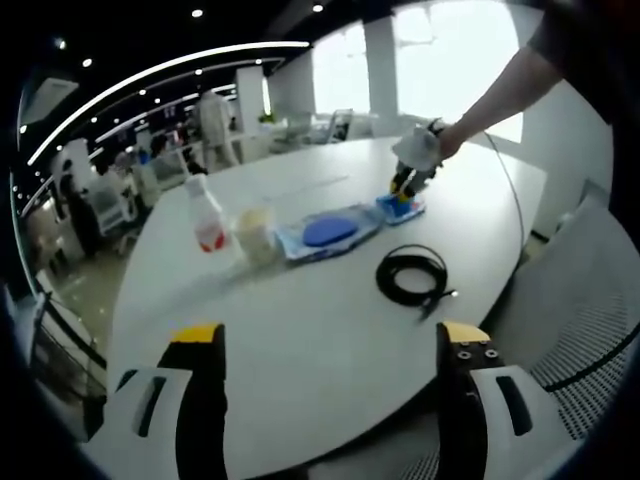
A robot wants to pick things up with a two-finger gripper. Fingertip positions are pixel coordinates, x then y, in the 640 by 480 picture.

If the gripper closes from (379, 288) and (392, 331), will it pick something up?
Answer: No

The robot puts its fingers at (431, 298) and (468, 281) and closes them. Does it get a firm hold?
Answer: No

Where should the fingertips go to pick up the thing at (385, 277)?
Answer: [[418, 276], [458, 285]]

